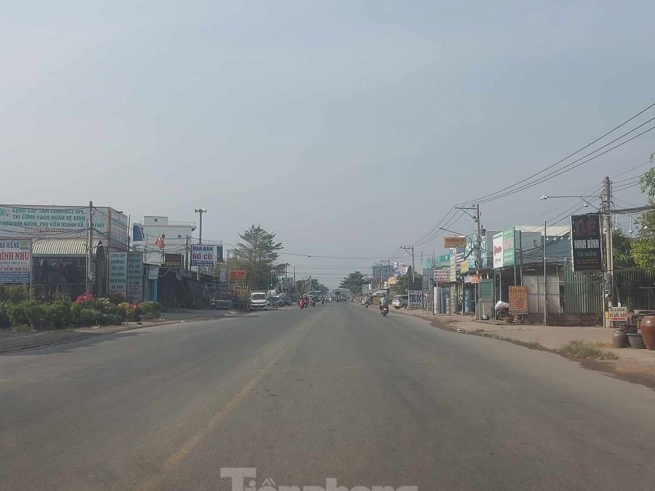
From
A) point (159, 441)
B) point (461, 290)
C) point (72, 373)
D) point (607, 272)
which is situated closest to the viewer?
point (159, 441)

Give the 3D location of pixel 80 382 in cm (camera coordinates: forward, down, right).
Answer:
(1278, 272, -491)

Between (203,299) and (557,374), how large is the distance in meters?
62.8

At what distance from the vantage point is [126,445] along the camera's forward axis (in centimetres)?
754

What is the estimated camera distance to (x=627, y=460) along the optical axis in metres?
6.99

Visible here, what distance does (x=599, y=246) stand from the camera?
3197cm

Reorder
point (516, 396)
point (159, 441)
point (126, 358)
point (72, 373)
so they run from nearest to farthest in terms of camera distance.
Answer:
point (159, 441)
point (516, 396)
point (72, 373)
point (126, 358)

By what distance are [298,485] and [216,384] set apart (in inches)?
263

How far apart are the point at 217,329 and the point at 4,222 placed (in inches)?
1333

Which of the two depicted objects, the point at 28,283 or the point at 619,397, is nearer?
the point at 619,397

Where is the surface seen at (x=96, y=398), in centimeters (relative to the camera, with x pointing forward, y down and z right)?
(1084, 258, -389)

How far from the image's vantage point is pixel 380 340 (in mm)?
24704

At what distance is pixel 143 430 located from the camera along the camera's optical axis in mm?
8318

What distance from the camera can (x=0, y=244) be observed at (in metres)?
34.2

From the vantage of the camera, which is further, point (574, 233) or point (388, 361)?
point (574, 233)

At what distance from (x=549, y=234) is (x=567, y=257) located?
29312 mm

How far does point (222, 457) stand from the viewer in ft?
23.0

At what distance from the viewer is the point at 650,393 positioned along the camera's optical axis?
39.2 feet

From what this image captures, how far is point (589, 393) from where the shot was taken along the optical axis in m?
11.7

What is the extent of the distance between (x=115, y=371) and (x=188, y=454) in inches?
321

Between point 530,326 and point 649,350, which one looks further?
point 530,326

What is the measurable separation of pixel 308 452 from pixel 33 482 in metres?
2.83

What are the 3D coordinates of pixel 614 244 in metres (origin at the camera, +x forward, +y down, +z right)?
(39.10, -0.08, 17.22)
